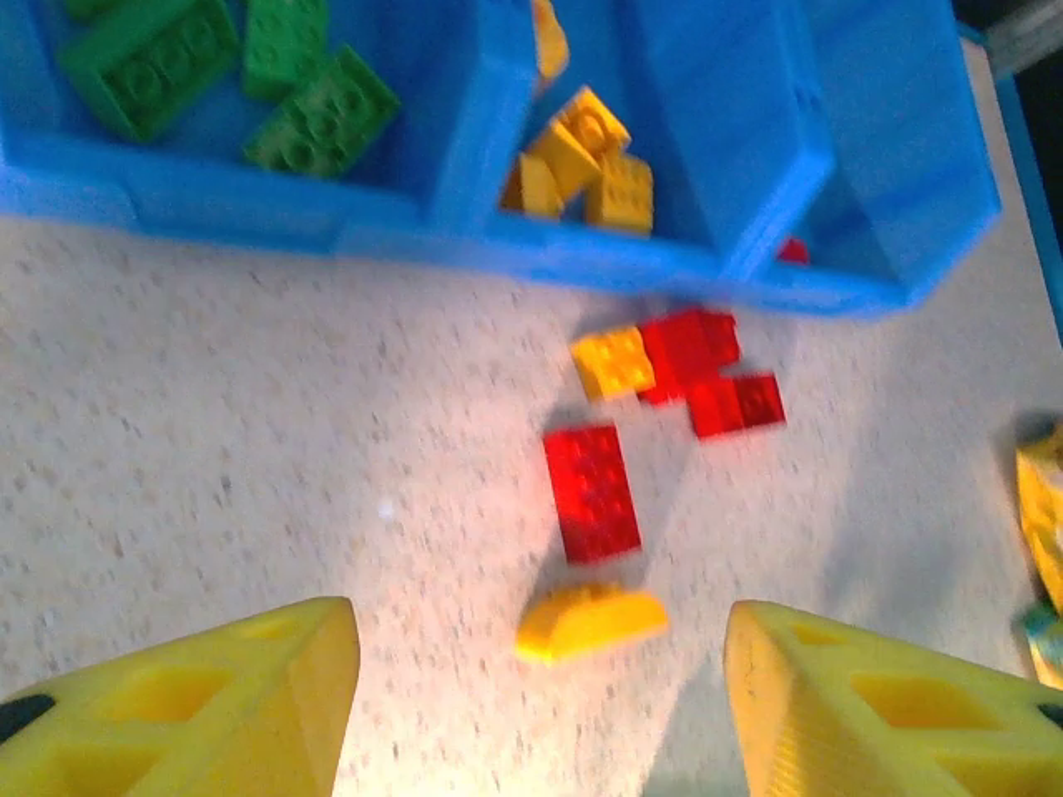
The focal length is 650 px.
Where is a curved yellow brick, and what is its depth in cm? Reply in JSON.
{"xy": [588, 620], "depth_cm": 27.3}
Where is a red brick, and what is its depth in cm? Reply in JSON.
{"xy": [593, 490], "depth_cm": 30.1}
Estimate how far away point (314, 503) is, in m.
0.26
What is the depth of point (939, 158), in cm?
37.5
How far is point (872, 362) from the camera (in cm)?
45.7
